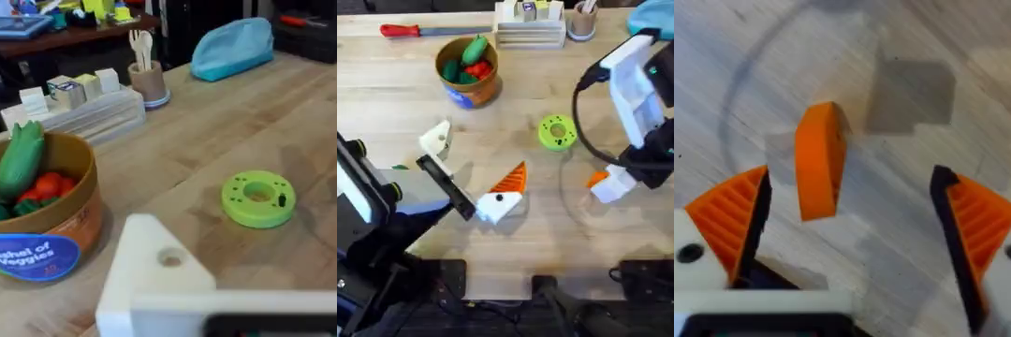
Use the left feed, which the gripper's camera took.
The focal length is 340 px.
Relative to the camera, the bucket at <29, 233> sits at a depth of 30 cm.
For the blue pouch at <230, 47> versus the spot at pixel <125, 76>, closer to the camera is the blue pouch at <230, 47>.
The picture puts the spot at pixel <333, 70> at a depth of 72 cm.
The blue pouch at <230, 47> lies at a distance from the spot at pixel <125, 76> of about 224 cm.
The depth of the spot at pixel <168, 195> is 44 cm.
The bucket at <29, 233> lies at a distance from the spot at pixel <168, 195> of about 18 cm.
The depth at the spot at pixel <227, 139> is 53 cm.
